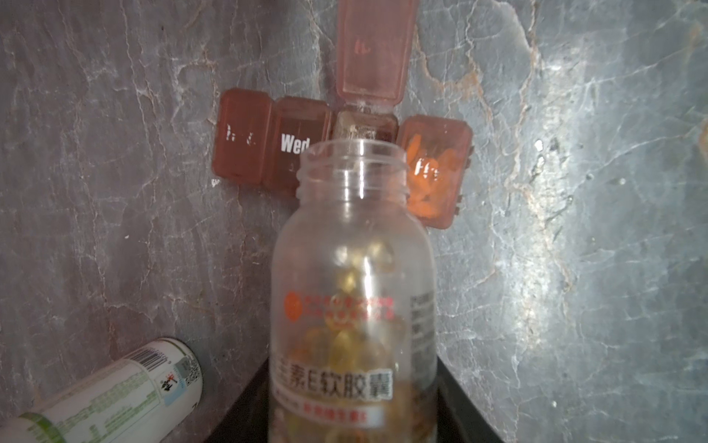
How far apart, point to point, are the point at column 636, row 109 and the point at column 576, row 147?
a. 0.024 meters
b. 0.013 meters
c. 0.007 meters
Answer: a. 0.024 meters
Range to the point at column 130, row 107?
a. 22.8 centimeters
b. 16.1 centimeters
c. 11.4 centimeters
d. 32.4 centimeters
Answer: b. 16.1 centimeters
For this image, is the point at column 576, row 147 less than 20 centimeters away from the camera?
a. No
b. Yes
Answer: b. Yes
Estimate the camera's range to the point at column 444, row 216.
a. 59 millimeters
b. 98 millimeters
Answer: b. 98 millimeters
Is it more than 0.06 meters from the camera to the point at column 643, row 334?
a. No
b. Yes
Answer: b. Yes
